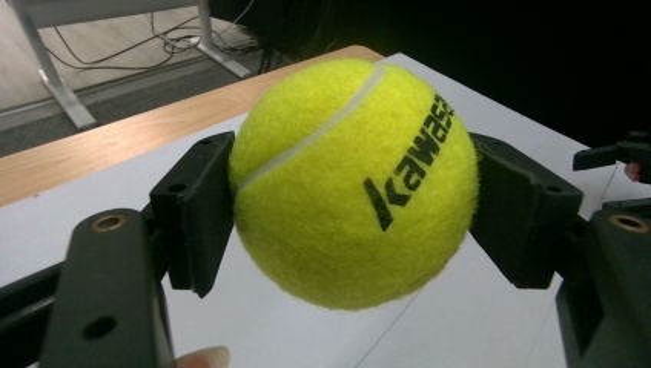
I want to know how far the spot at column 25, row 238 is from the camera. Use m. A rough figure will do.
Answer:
It's 0.27 m away.
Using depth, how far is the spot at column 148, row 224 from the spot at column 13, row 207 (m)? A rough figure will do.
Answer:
About 0.32 m, straight-line.
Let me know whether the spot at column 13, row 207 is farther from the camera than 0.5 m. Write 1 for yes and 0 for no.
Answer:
0
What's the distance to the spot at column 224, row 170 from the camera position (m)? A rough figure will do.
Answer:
Maybe 0.10 m.
